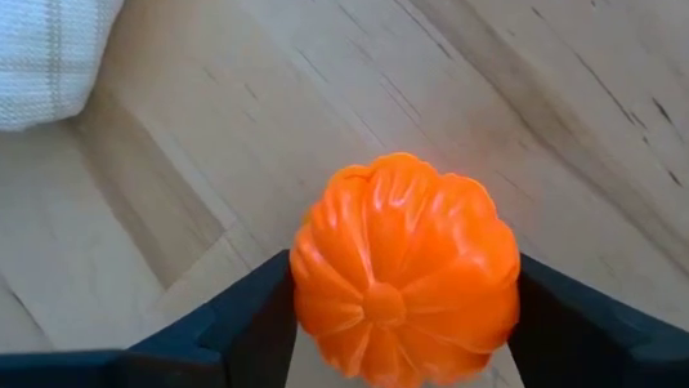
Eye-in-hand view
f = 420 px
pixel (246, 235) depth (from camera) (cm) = 12.7
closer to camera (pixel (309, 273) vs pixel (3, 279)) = pixel (309, 273)
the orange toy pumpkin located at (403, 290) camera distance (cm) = 8.3
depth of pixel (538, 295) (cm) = 8.0
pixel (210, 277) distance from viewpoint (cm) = 13.2
